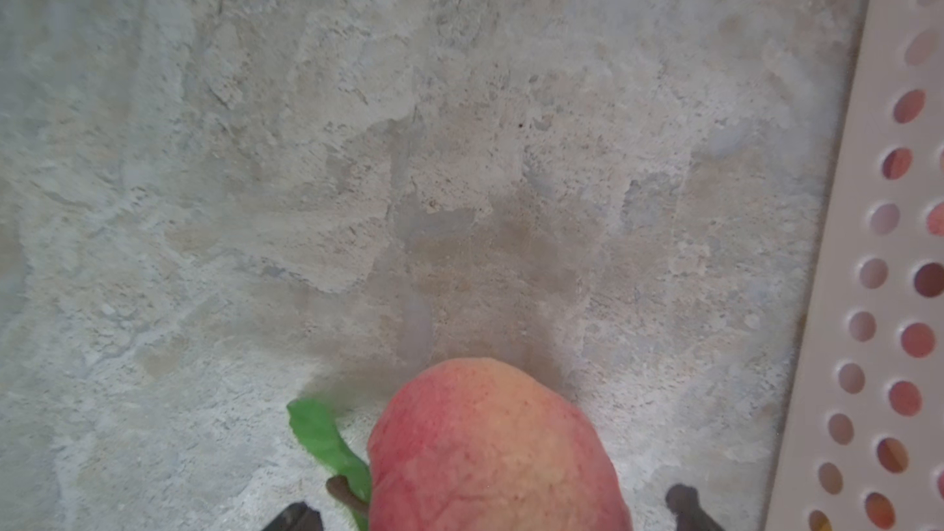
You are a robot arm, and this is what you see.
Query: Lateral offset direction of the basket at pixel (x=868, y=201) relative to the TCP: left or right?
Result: right
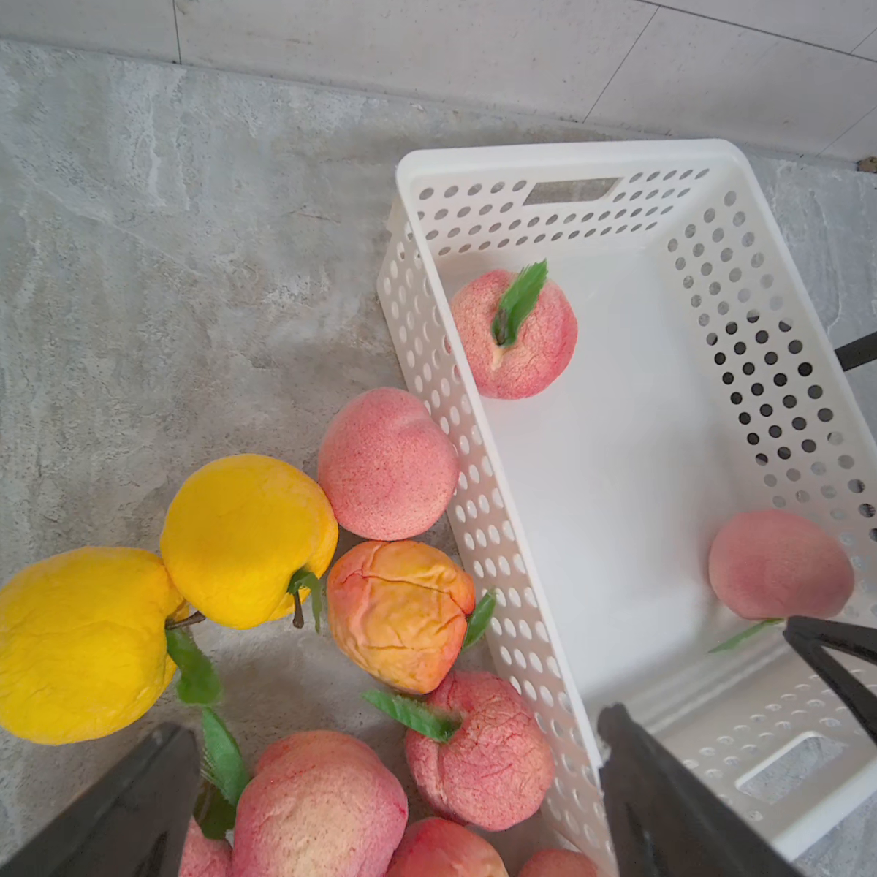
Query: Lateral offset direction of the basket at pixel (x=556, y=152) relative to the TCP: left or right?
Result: right
